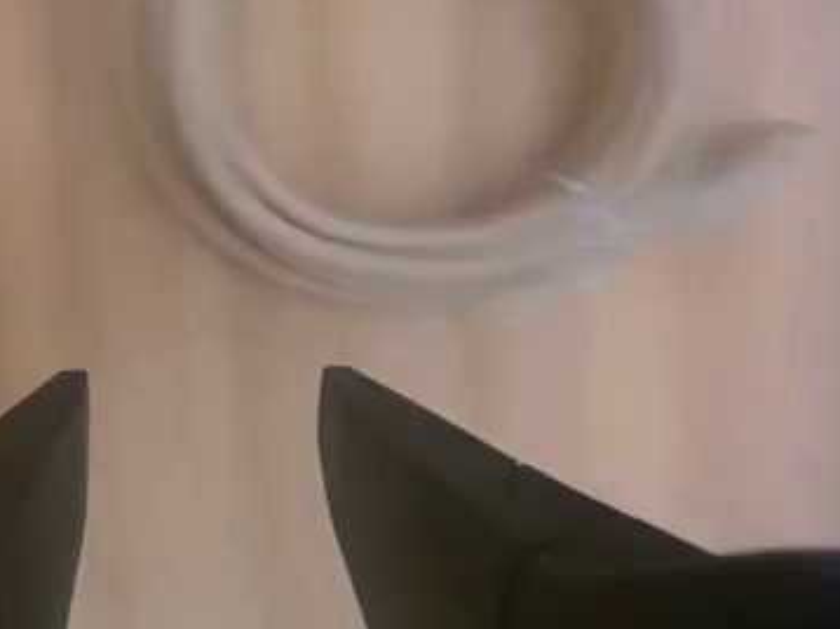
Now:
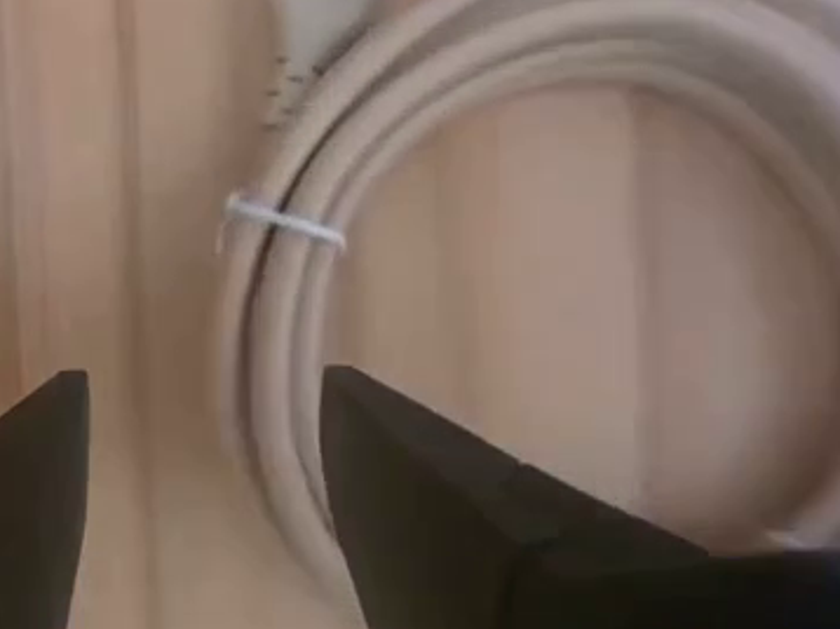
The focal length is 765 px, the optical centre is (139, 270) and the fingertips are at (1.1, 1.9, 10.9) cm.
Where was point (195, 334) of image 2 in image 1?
[122, 31]
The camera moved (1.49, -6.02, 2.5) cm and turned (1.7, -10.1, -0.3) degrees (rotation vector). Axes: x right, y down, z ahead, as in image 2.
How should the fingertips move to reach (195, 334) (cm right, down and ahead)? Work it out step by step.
In image 1: (122, 31)
Lens distortion: small
With the camera's turn undone = (122, 31) rotated by (-1.7, 10.1, 0.3) degrees = (259, 53)
Parallax in y = 53 − 334 = -281 px
Pixels from centre = 53 − 270 = -217 px
Depth = (focal length × move down − pixels from centre × move ahead) / parallax = (765 × (-6.02) − (-217) × 2.5) / (-281) = (-4605.3 − (-542.5)) / (-281) = -4062.8 / (-281) = 14.5 cm
Right of the camera = (x − centre x) × depth / focal length = (195 − 139) × 14.5 / 765 = 1.1 cm
Down from the camera = (y − centre y) × depth / focal length = (334 − 270) × 14.5 / 765 = 1.2 cm
From the fingertips = (right, down, depth) − fingertips = (1.1, 1.2, 14.5) − (1.1, 1.9, 10.9) = (0.0, -0.7, 3.6) cm
Is that point where the fingertips would close? no
